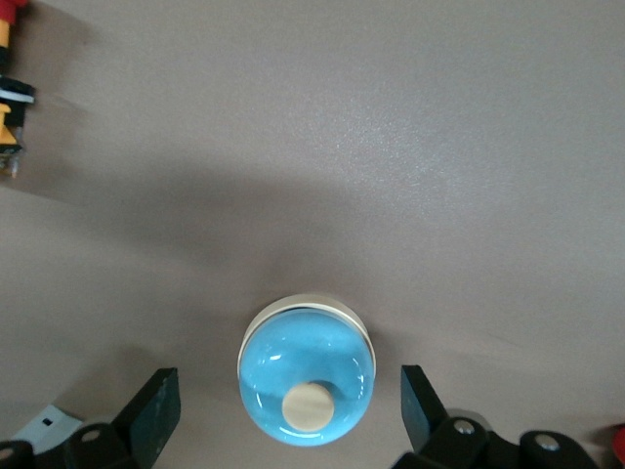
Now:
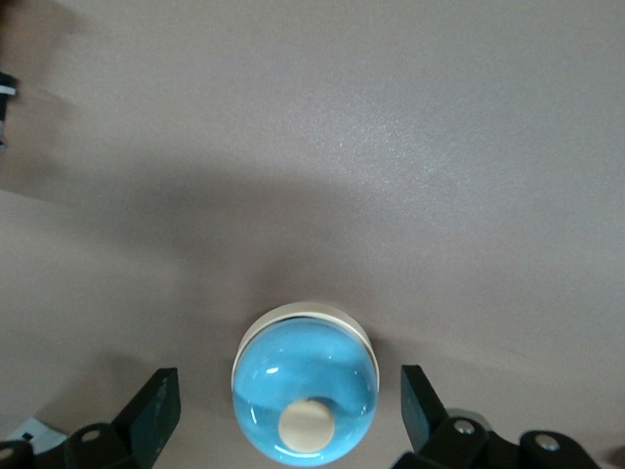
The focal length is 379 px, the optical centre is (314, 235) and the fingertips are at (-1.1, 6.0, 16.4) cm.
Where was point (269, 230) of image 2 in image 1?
[271, 226]
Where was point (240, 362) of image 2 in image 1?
[245, 351]
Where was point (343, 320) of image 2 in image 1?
[341, 311]
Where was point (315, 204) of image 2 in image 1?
[314, 202]
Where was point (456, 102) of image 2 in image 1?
[446, 105]
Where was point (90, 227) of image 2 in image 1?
[103, 225]
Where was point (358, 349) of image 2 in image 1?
[356, 337]
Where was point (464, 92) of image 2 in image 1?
[453, 96]
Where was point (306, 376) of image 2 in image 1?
[307, 362]
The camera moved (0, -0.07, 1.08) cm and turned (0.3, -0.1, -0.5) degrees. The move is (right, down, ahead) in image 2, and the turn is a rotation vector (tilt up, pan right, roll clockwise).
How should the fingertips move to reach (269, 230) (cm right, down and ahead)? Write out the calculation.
Same point in image 1: (271, 226)
Lens distortion: small
Without the rotation = (271, 226) rotated by (-0.3, 0.1, 0.5) degrees = (272, 228)
Shift in x = 272 - 269 = 3 px, too small to triangulate
Depth by eye ≈ 16.2 cm
Right of the camera = (x - centre x) · depth / focal length = (269 - 314) · 16.2 / 379 = -1.9 cm
Down from the camera = (y - centre y) · depth / focal length = (230 - 235) · 16.2 / 379 = -0.2 cm
Offset = (right, down, depth) - fingertips = (-1.9, -0.2, 16.2) - (-1.1, 6.0, 16.4) = (-0.8, -6.2, -0.2) cm
Between the fingers? no
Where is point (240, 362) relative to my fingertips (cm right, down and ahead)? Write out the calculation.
Same point in image 1: (245, 351)
Lens distortion: small
Without the rotation = (245, 351) rotated by (-0.3, 0.1, 0.5) degrees = (245, 353)
Shift in y = 353 - 362 = -9 px, too small to triangulate
Depth by eye ≈ 14.9 cm
Right of the camera = (x - centre x) · depth / focal length = (240 - 314) · 14.9 / 379 = -2.9 cm
Down from the camera = (y - centre y) · depth / focal length = (362 - 235) · 14.9 / 379 = 5.0 cm
Offset = (right, down, depth) - fingertips = (-2.9, 5.0, 14.9) - (-1.1, 6.0, 16.4) = (-1.8, -1.0, -1.5) cm
Between the fingers? maybe
